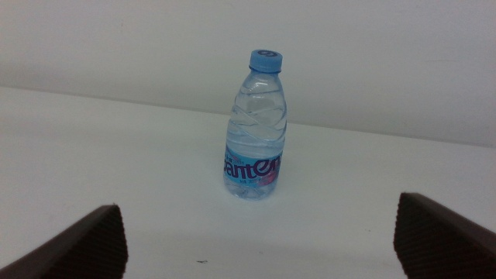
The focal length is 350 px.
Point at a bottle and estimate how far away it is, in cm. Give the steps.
Position in the image: (256, 136)
Endpoints: (229, 121), (285, 127)
Apparent span = sqrt((285 - 229)^2 + (127 - 121)^2) = 56 px
Real span ≈ 5.8 cm
Depth = focal length * real span / apparent span = 350 * 5.8 / 56 = 36.2 cm
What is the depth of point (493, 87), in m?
0.635
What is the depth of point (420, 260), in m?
0.104
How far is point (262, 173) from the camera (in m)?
0.365
